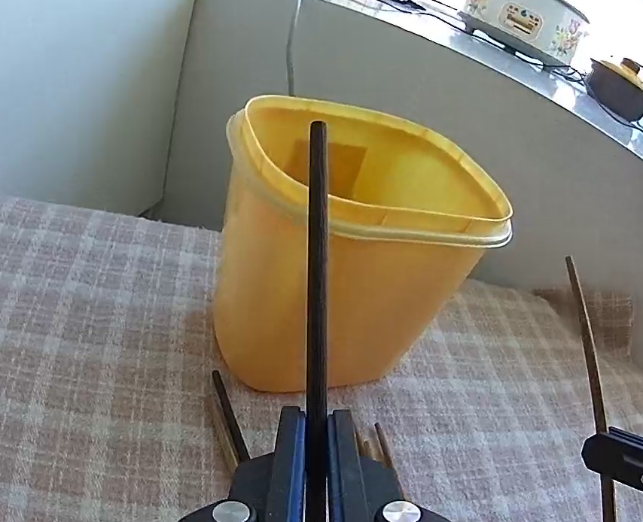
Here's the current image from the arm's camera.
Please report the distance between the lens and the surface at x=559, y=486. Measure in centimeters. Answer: 26.7 centimeters.
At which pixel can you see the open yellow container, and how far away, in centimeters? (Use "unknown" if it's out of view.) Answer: x=348, y=252, 19.0 centimeters
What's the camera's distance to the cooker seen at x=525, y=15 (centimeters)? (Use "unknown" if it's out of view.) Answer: 70.7 centimeters.
